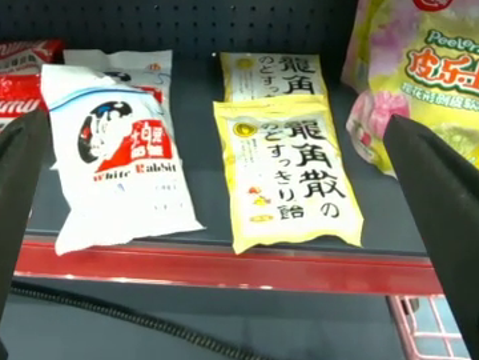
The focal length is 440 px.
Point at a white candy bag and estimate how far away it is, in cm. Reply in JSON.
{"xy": [124, 186], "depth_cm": 34.8}
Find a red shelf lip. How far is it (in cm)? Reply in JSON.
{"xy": [304, 271], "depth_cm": 34.9}
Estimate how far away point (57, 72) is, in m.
0.393
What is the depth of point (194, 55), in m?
0.505
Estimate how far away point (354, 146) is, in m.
0.420
